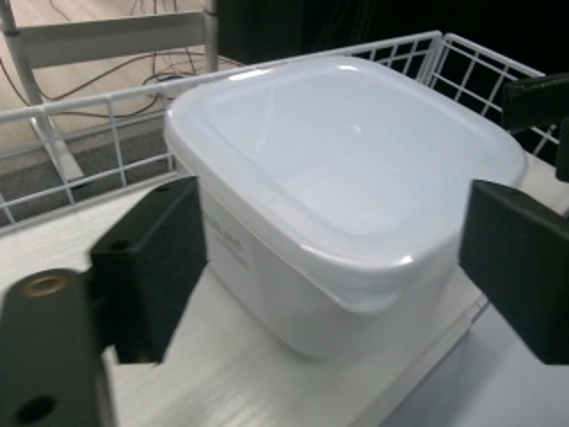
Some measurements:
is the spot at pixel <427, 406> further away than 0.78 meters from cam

Nope

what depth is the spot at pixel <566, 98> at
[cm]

18.0

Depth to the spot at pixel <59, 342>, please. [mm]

63

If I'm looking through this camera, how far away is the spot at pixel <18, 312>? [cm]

6.9

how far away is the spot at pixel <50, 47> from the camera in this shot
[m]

1.390

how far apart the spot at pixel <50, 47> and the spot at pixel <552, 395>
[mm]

1672

